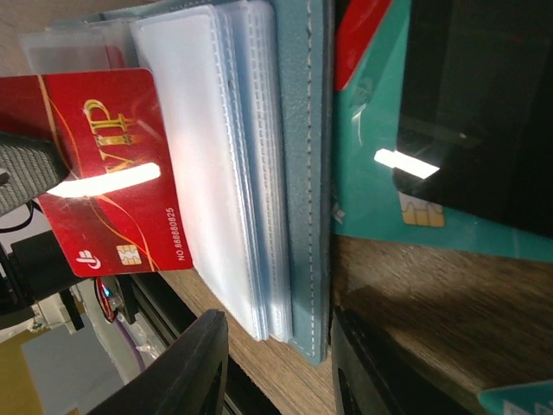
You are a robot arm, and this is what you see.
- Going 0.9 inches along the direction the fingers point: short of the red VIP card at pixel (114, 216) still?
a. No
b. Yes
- b.
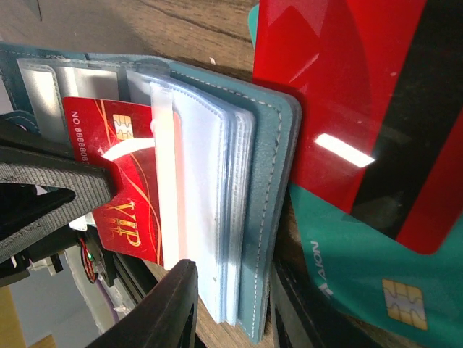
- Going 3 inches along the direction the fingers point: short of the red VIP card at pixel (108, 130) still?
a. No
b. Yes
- a.
